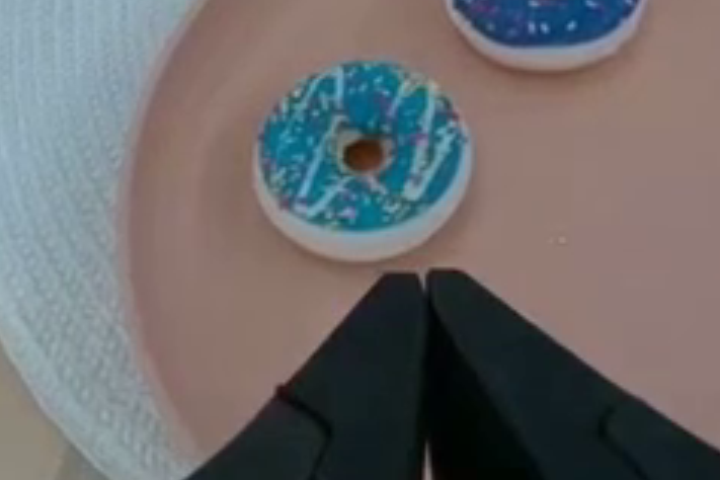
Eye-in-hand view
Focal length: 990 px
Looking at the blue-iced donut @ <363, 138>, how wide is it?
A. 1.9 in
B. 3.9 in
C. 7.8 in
A
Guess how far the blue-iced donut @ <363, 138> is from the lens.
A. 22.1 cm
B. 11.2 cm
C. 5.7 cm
A
